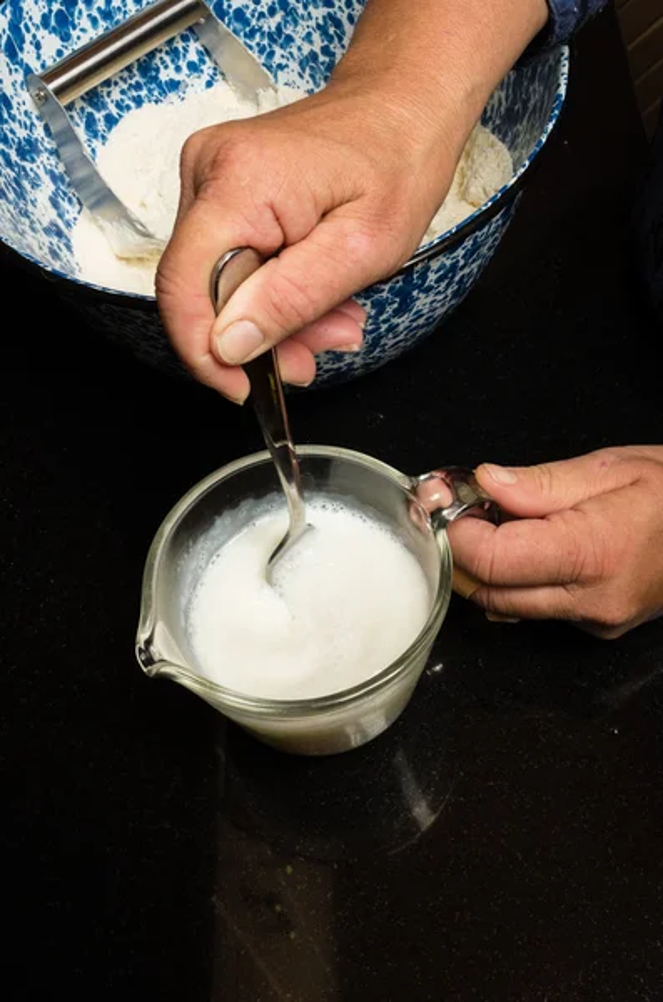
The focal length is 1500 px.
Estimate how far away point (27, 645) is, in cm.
60.9
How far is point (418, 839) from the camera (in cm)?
55.6
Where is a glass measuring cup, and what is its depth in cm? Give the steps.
Position in the image: (236, 513)
Edge pixels: (146, 673), (473, 483)
Size in pixels = sqrt((473 - 146)^2 + (673 - 483)^2) = 378 px
Actual size ≈ 13.5 cm
Depth = focal length * actual size / size in pixels = 1500 * 13.5 / 378 = 53.6 cm
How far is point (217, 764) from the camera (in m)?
0.577
